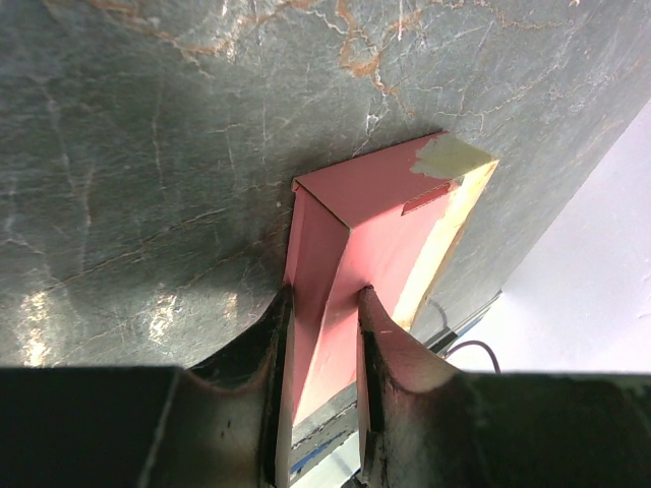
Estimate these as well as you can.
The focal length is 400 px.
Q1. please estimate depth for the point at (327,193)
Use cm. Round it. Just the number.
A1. 11

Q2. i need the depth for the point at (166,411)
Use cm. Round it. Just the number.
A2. 4

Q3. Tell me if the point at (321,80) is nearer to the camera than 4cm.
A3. no

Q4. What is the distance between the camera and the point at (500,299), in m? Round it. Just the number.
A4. 0.76

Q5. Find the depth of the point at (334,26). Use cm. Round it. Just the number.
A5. 9

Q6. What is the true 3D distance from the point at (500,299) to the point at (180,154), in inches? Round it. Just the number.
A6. 30

